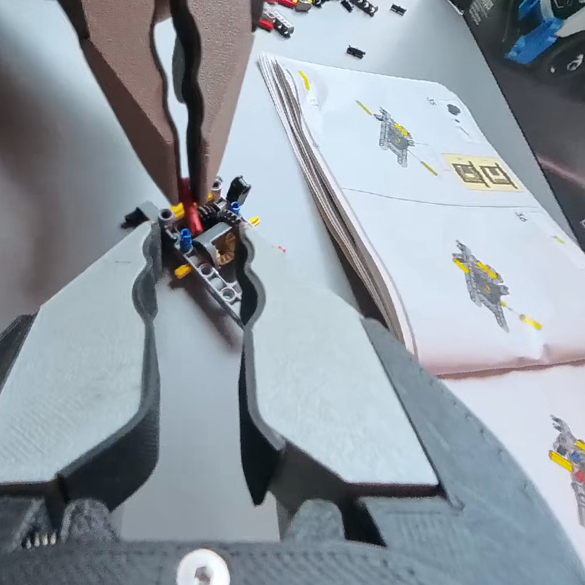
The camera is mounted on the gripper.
The segment joining the small grey Lego assembly at (209, 249) and the red axle at (189, 208) has a length of four centimetres.
Of the open instruction booklet at (446, 228) and the red axle at (189, 208), the one with the larger depth is the open instruction booklet.
The spot at pixel (381, 427) has a depth from the camera of eight centimetres.
A straight line from the open instruction booklet at (446, 228) to the spot at pixel (330, 441) would be twenty-seven centimetres long.
Relative to the camera, the small grey Lego assembly at (209, 249) sits at a depth of twenty-one centimetres.
